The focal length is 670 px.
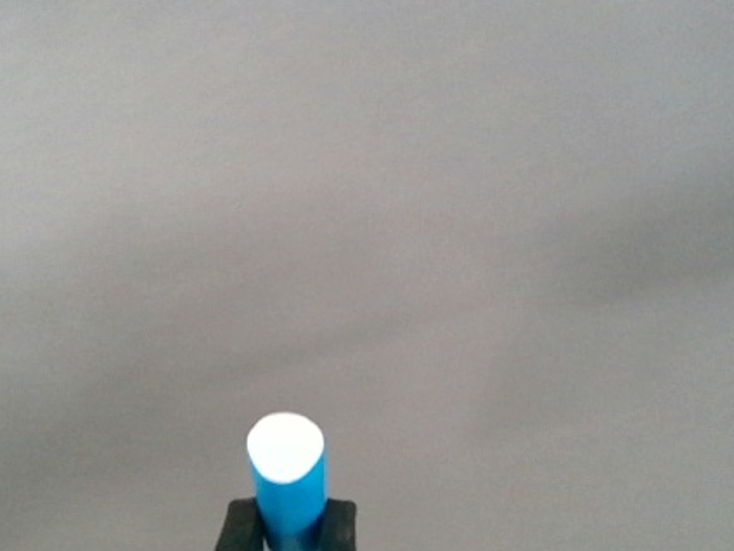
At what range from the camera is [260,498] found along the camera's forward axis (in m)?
0.14

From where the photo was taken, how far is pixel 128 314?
0.34 meters

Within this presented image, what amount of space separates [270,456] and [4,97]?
25.4 centimetres

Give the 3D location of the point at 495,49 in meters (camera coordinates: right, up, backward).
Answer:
(0.056, 0.099, -0.303)

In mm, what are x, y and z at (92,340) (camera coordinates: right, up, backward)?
(-145, -34, -343)

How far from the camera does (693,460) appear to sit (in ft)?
1.26

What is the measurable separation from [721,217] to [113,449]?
1.115 feet

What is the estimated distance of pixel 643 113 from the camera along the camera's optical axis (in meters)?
0.32

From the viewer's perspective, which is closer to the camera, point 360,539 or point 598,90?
point 598,90

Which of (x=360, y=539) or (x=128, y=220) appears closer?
(x=128, y=220)

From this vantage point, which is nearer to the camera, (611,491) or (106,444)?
(106,444)

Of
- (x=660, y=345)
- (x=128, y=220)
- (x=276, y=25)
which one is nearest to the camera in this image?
(x=276, y=25)

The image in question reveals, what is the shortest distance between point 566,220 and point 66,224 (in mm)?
244

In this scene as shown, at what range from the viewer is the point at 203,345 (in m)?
0.35

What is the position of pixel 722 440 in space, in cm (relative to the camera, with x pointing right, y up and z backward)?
(19.7, -9.2, -38.0)

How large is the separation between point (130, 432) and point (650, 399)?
0.938ft

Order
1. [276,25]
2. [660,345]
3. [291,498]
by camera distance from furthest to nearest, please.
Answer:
[660,345]
[276,25]
[291,498]

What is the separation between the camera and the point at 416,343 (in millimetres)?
351

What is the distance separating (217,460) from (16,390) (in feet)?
0.38

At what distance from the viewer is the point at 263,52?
299 mm

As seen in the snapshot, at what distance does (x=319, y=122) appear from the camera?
0.31 meters

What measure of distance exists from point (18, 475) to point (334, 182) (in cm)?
25.2

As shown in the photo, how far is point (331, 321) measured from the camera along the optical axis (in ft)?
1.13
